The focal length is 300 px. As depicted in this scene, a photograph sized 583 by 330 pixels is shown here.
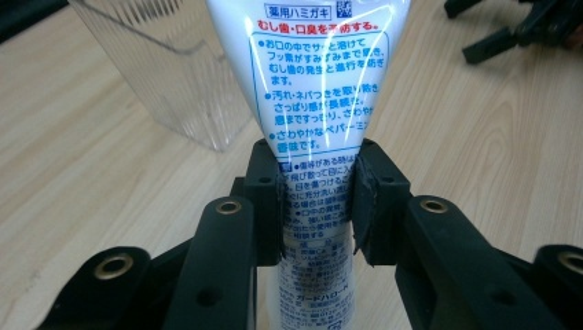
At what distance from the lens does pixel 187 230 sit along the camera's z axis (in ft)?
0.708

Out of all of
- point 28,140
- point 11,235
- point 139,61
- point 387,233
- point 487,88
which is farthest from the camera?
point 487,88

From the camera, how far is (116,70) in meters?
0.302

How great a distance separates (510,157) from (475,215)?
72 millimetres

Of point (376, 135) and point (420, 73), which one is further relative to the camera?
point (420, 73)

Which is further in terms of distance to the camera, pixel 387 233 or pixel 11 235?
pixel 11 235

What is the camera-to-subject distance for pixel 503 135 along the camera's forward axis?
264 mm

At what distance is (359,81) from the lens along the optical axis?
87 millimetres

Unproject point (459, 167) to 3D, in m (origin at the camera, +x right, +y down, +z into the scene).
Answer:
(0.139, 0.001, 0.245)

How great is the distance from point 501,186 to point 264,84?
0.236m

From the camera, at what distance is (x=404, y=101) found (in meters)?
0.285

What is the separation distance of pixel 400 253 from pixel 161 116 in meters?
0.229

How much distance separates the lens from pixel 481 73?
30.4 cm

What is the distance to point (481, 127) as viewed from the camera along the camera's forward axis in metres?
0.269

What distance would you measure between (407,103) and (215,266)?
10.62 inches

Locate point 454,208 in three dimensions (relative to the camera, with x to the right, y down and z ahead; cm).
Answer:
(4.1, 1.1, 7.4)

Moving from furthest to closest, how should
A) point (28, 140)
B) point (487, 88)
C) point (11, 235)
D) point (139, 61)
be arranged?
point (487, 88)
point (28, 140)
point (11, 235)
point (139, 61)

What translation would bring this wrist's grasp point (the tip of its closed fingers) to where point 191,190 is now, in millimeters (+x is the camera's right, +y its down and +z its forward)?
(-88, 18, 120)

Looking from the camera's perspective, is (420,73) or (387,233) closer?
(387,233)

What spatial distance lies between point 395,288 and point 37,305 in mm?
234

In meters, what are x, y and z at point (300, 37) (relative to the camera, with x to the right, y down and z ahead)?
(0.002, -0.034, 0.081)

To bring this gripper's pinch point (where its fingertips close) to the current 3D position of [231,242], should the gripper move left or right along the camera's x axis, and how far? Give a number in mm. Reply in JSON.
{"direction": "left", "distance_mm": 22}

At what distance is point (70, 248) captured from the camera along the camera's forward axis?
210 millimetres

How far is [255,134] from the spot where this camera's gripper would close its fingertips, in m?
0.157

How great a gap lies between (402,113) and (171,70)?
7.90 inches

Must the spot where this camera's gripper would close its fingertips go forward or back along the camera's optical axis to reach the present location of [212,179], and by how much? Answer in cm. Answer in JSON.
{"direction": "forward", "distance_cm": 12.5}

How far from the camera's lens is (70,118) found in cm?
27.0
